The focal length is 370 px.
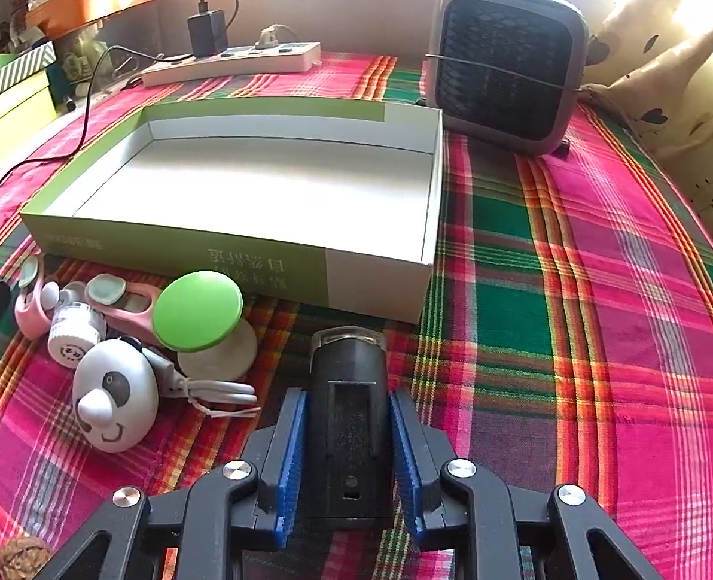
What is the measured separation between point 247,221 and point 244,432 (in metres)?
0.11

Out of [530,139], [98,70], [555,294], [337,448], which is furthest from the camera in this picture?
[98,70]

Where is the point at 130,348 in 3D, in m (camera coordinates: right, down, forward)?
(-0.079, 0.020, 0.110)

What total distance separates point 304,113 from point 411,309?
0.17 m

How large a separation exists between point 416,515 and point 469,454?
0.06 metres

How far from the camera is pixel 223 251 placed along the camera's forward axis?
137 mm

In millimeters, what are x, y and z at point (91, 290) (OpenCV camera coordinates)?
(-115, -1, 131)

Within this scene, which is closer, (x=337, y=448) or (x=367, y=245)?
(x=337, y=448)

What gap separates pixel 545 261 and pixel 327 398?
5.44 inches

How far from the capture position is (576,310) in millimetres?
157

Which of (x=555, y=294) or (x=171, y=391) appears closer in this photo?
(x=171, y=391)

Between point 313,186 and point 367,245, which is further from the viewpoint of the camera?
point 313,186

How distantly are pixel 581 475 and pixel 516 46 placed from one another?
0.26 metres

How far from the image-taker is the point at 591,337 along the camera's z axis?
14.7 cm

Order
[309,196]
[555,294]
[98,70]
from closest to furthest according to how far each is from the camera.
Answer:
[555,294]
[309,196]
[98,70]

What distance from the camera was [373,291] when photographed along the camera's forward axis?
13.7cm

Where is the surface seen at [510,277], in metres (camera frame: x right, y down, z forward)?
(0.075, -0.007, 0.169)

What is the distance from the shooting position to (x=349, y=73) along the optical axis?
0.38 metres

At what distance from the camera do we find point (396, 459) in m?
0.09

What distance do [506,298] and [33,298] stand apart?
9.01 inches

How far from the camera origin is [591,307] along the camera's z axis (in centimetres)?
15.8

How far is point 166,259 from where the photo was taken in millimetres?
151

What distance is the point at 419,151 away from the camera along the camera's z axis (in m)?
0.23
